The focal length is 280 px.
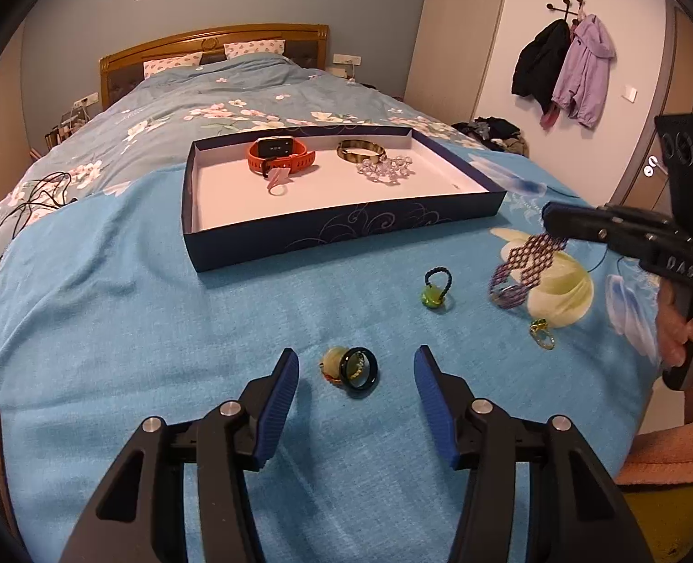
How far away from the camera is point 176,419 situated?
0.343 feet

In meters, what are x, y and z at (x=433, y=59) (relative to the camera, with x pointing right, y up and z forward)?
(0.728, 1.919, 1.777)

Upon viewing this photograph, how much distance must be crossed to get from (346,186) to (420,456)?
0.24 m

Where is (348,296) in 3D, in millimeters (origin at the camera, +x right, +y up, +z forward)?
(1, -9, 173)

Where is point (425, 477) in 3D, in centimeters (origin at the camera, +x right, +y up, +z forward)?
(3.6, -9.0, 10.2)

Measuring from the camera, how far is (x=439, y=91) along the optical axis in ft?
6.14

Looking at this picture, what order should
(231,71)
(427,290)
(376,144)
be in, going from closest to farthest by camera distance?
(427,290), (376,144), (231,71)

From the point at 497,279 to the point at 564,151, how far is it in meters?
1.68

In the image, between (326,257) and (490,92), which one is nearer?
(326,257)

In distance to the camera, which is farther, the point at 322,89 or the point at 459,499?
the point at 322,89

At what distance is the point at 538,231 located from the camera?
0.27 m

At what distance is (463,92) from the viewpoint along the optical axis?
1.67 m

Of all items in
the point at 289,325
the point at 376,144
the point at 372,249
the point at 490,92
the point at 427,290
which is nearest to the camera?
the point at 289,325

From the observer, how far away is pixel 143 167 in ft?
1.23

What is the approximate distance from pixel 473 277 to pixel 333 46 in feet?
8.12

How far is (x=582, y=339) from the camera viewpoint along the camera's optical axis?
167 mm

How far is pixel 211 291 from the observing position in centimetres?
16.2

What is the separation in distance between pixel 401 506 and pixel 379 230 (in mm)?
186

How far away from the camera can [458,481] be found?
0.10 meters

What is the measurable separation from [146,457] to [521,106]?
2.08m

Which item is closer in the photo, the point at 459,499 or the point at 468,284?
the point at 459,499

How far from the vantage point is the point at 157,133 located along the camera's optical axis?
0.45 meters

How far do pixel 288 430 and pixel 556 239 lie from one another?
187 mm
